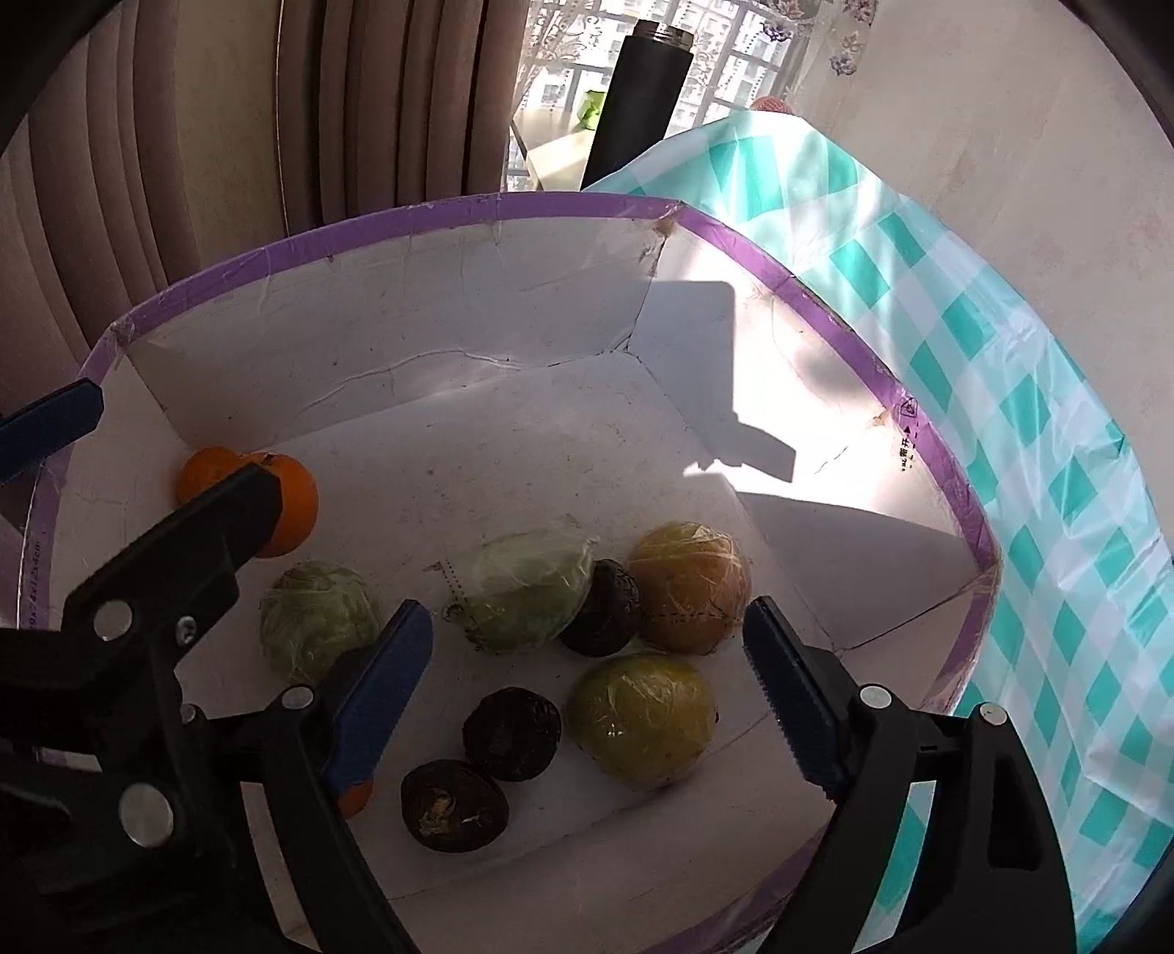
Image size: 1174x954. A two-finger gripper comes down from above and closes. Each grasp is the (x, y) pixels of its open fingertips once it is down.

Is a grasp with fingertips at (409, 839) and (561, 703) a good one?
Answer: Yes

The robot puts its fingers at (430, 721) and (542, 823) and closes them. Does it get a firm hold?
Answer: Yes

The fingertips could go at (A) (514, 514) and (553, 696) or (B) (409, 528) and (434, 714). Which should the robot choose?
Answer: A

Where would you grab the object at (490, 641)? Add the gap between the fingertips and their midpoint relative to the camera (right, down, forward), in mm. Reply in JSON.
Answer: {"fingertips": [[495, 523], [526, 696]], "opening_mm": 77, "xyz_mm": [-34, 49, 180]}

